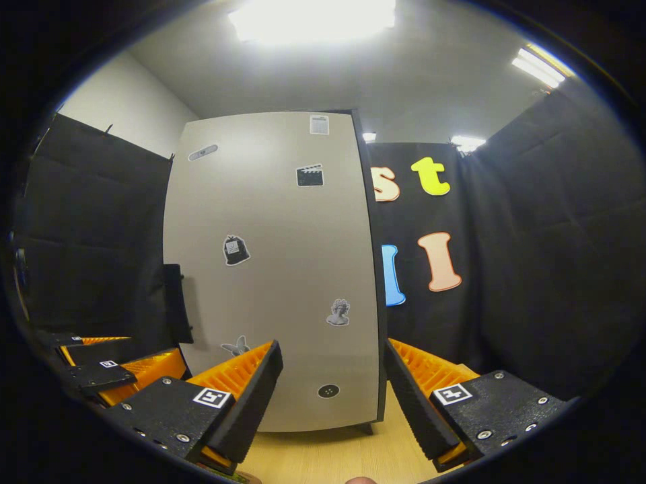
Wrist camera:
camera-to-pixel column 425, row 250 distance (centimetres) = 90.4
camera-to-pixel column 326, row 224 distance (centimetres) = 33.3
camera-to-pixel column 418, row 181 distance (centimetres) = 104.3
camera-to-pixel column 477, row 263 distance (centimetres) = 85.7
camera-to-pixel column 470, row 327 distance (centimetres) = 78.7
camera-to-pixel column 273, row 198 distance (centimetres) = 32.7
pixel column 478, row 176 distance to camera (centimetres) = 90.3
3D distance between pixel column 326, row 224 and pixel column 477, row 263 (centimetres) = 92.8
